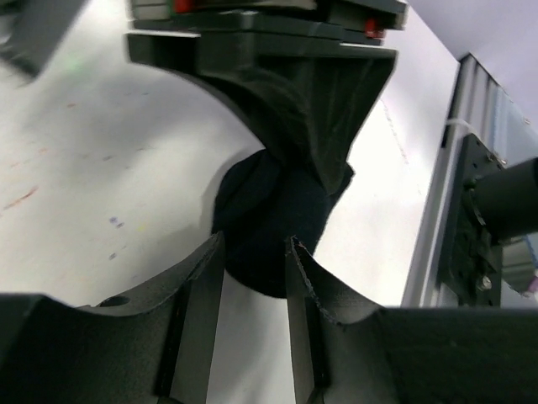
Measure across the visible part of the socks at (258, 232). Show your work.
Actual size ≈ 6.7 cm
Edges: (235, 278), (294, 165)
Size in pixels = √((294 - 235)² + (278 - 165)²) = 127 px
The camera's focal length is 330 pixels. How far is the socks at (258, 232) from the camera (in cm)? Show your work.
Distance = focal length · actual size / size in pixels = 330 · 6.7 / 127 = 17.4 cm
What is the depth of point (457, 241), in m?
0.277
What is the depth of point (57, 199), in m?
0.145
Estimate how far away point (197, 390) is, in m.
0.098
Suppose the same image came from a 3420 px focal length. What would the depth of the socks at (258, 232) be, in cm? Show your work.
Distance = focal length · actual size / size in pixels = 3420 · 6.7 / 127 = 180.4 cm
